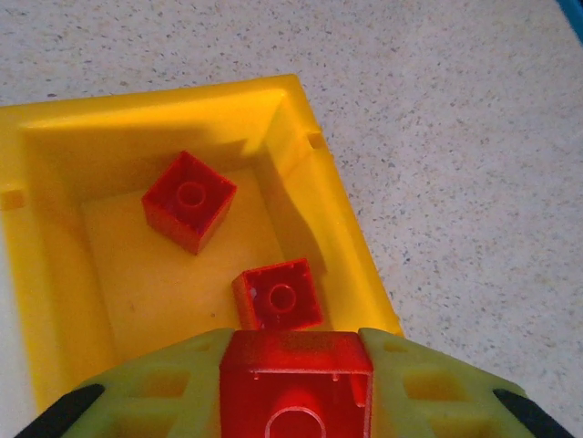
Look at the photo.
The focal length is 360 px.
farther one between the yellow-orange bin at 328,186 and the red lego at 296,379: yellow-orange bin
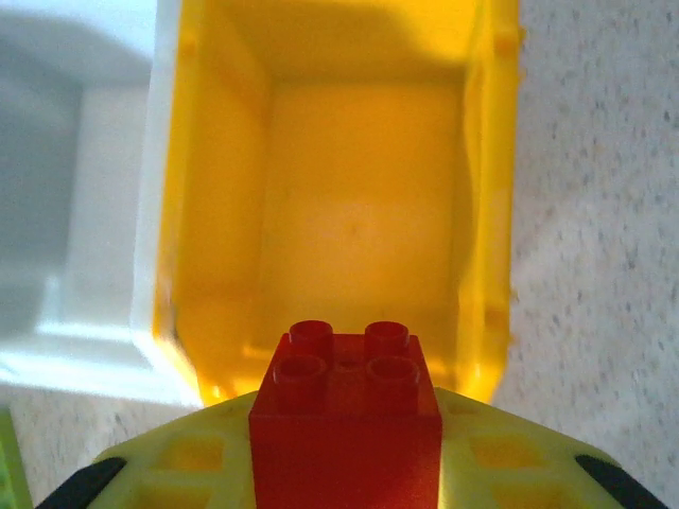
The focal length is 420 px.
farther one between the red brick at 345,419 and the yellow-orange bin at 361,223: yellow-orange bin
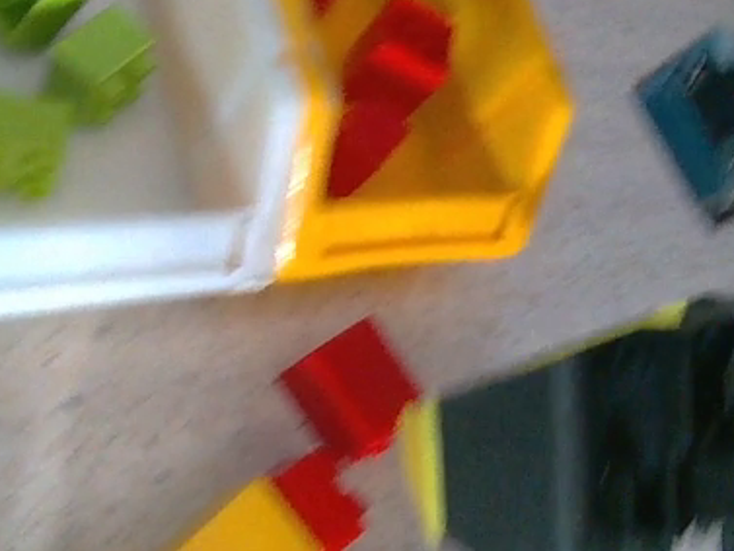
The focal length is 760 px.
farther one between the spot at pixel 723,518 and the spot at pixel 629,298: spot at pixel 629,298
